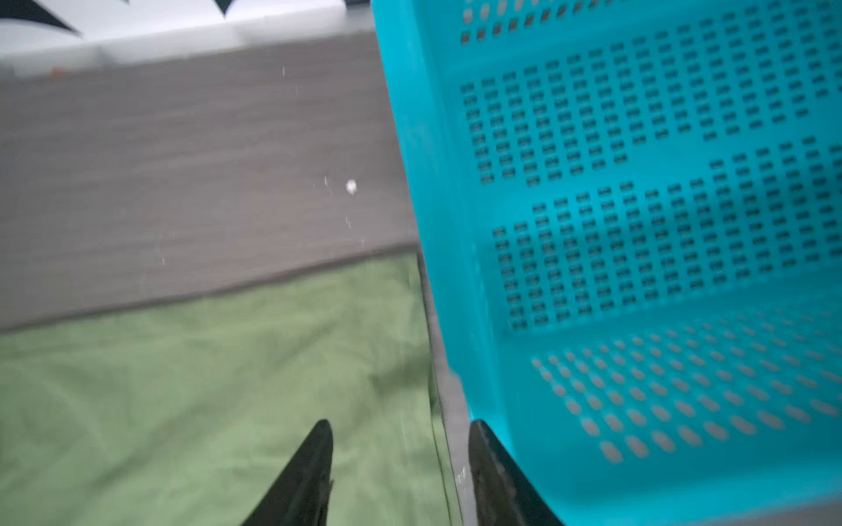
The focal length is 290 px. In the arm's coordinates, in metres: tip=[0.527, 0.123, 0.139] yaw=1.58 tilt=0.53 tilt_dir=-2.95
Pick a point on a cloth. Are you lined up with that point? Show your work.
Cloth: at (162, 406)
Spot straight below the gripper: (421, 347)
Gap right in the picture ~ -0.197 m
Gap up in the picture ~ -0.045 m
Picture right, in the arm's axes = (cos(yaw), sin(yaw)) = (cos(1.58), sin(1.58)) = (-0.009, 1.000)
Picture up, in the arm's axes = (-sin(yaw), cos(yaw)) = (-1.000, -0.009)
Move = gap right * picture right + gap up * picture up = -0.197 * (-0.009, 1.000) + (-0.045) * (-1.000, -0.009) = (0.047, -0.197) m
Goal = tip + move = (0.527, 0.123) + (0.047, -0.197) = (0.574, -0.074) m
Distance to move = sqrt(0.047**2 + (-0.197)**2) = 0.203 m
Lined up (within 0.02 m)? 0.203 >= 0.02, so no
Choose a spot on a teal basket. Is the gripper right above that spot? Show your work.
Teal basket: at (621, 139)
Spot straight below the gripper: (421, 347)
Gap right in the picture ~ 0.140 m
Gap up in the picture ~ 0.138 m
Picture right, in the arm's axes = (cos(yaw), sin(yaw)) = (cos(1.58), sin(1.58)) = (-0.009, 1.000)
Picture up, in the arm's axes = (-sin(yaw), cos(yaw)) = (-1.000, -0.009)
Move = gap right * picture right + gap up * picture up = 0.140 * (-0.009, 1.000) + 0.138 * (-1.000, -0.009) = (-0.139, 0.139) m
Goal = tip + move = (0.527, 0.123) + (-0.139, 0.139) = (0.388, 0.262) m
Distance to move = sqrt((-0.139)**2 + 0.139**2) = 0.197 m
Lined up (within 0.02 m)? 0.197 >= 0.02, so no
